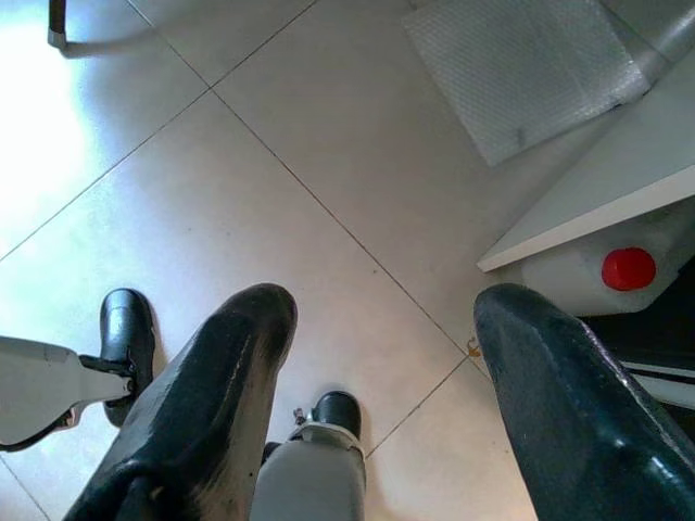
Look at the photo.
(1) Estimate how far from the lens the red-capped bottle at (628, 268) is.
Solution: 431 millimetres
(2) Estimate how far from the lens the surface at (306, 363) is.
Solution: 610 millimetres
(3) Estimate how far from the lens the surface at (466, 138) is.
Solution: 627 millimetres
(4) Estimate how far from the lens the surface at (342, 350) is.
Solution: 617 millimetres
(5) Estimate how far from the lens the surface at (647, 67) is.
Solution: 592 millimetres
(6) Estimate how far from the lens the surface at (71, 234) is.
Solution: 616 millimetres
